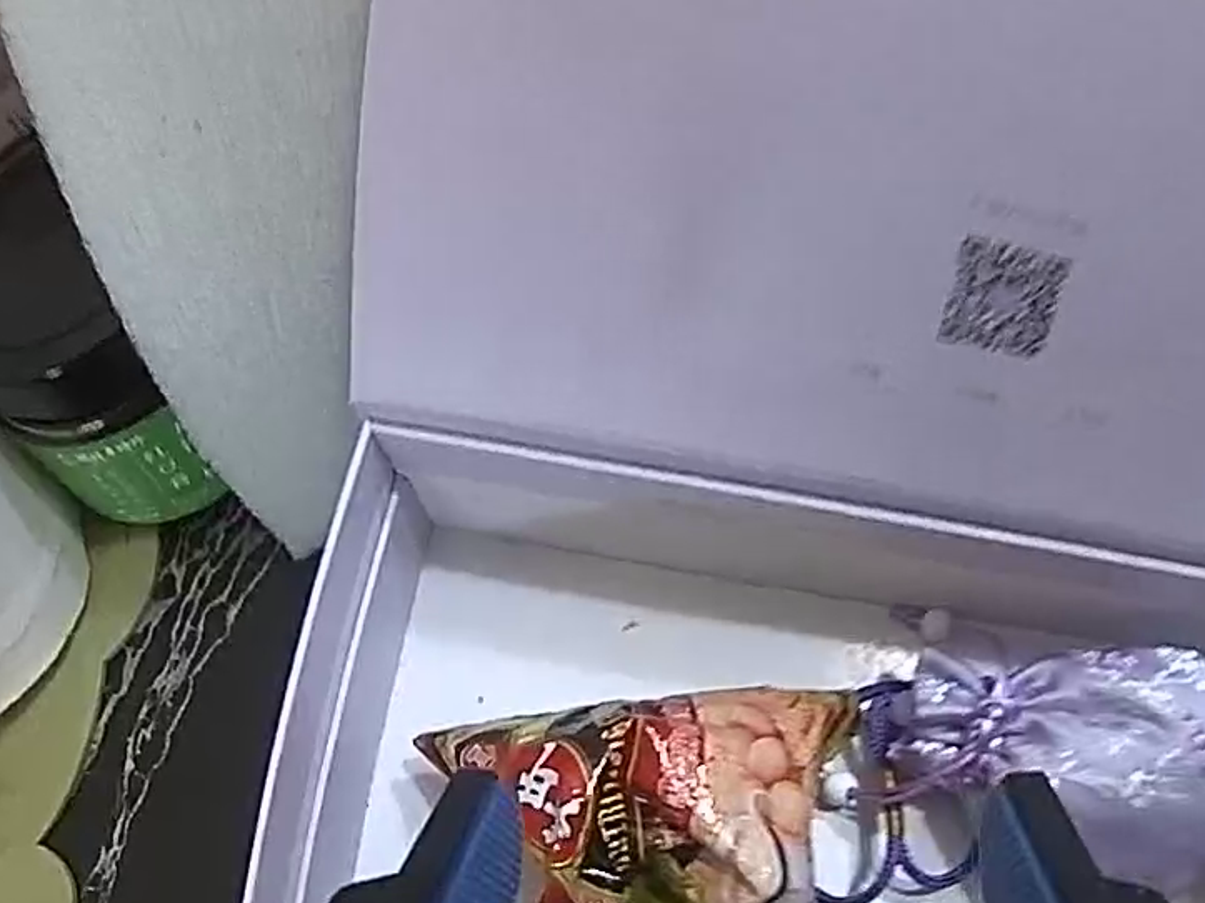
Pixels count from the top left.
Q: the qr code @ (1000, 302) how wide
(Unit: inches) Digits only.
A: 0.7
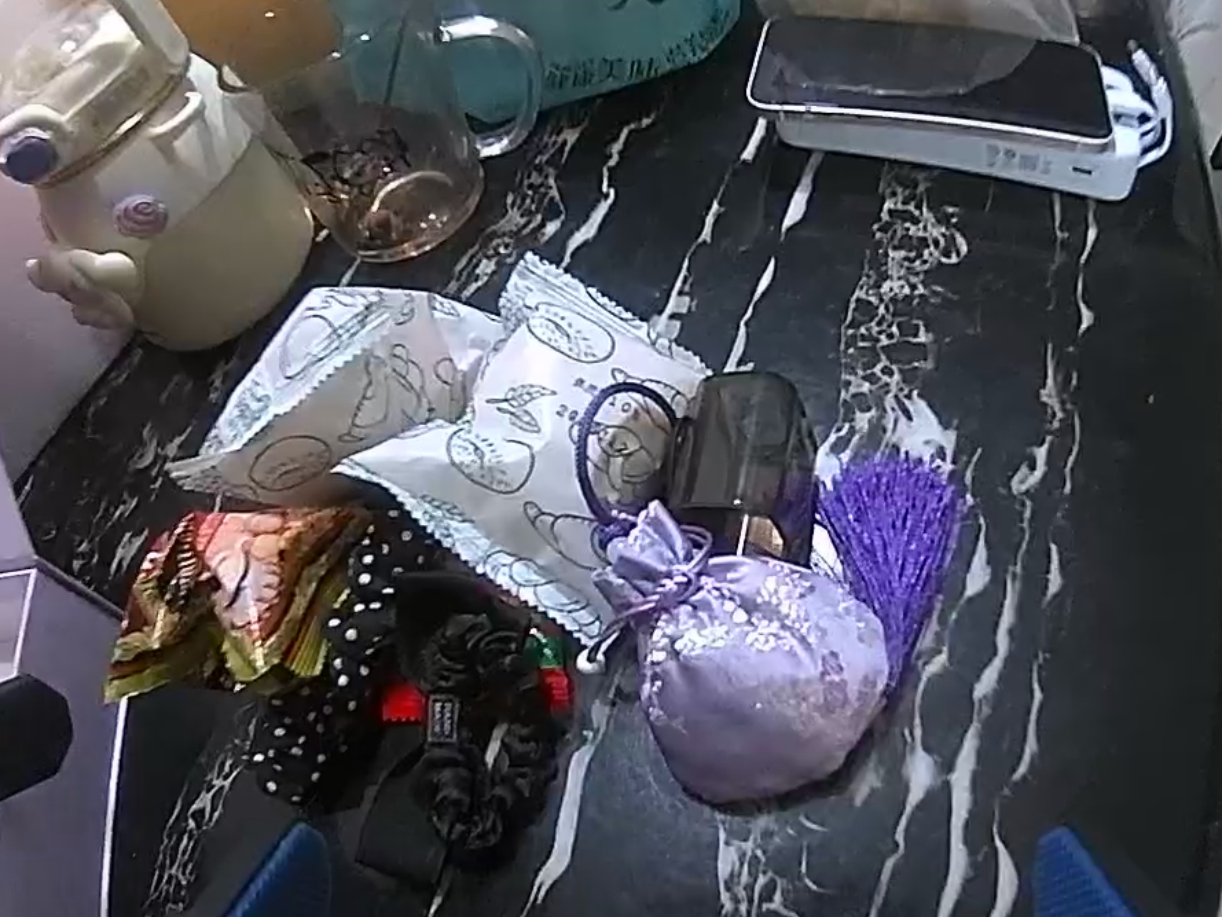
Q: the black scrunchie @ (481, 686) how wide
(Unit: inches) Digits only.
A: 1.4
